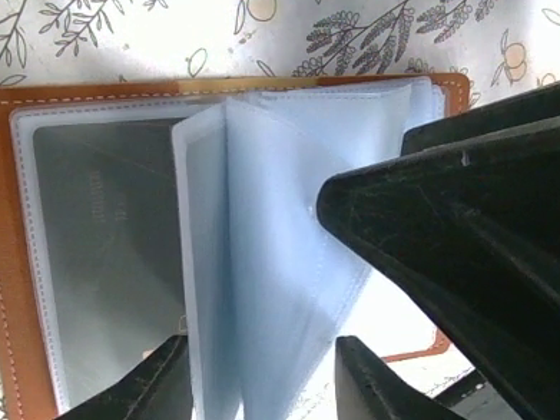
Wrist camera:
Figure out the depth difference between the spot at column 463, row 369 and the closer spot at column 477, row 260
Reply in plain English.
The depth offset of the spot at column 463, row 369 relative to the spot at column 477, row 260 is 123 mm.

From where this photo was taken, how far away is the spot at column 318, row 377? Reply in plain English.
Along the camera's viewing axis, the spot at column 318, row 377 is 226 mm out.

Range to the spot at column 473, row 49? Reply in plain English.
The z-distance from the camera to the spot at column 473, row 49 is 220 mm.

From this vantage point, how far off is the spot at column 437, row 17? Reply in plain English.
Looking through the camera, the spot at column 437, row 17 is about 212 mm away.

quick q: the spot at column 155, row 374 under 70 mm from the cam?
no

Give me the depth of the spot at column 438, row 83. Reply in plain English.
The estimated depth of the spot at column 438, row 83 from the camera is 216 mm.

